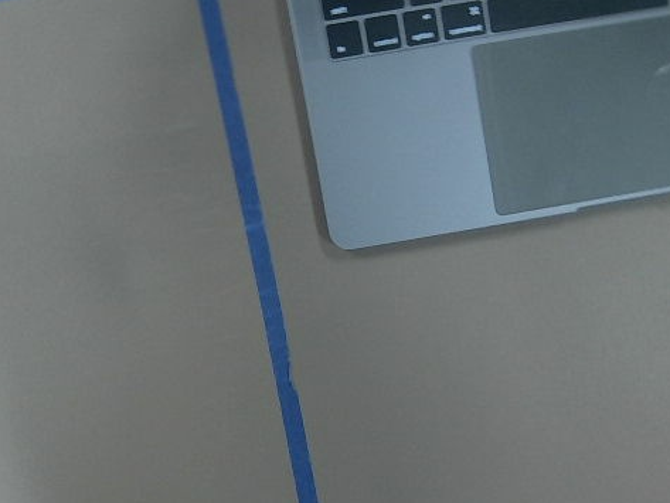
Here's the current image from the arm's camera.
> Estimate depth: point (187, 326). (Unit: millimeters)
327
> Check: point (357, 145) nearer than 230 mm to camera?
nope
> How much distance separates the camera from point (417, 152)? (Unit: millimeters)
328
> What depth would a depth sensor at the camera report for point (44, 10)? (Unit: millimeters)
315
